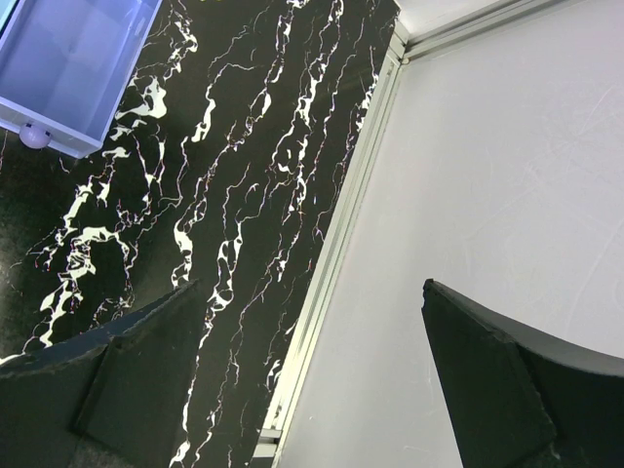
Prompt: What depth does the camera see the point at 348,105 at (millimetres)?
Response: 536mm

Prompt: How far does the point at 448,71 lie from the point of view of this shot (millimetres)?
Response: 589mm

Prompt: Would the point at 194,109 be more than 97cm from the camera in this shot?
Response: No

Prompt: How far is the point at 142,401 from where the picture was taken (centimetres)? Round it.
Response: 10cm

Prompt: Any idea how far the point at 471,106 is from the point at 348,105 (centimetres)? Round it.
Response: 17cm

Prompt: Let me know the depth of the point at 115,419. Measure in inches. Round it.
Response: 3in

